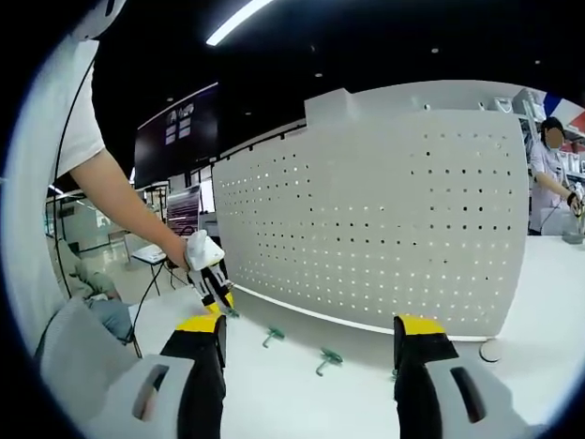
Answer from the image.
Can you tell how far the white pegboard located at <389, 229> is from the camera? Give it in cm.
Estimated at 27.4 centimetres.

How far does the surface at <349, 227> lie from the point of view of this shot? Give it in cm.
Somewhere near 31.7 centimetres.

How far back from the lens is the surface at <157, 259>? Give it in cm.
59.9 centimetres or so.

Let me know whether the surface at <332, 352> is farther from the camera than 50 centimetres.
No

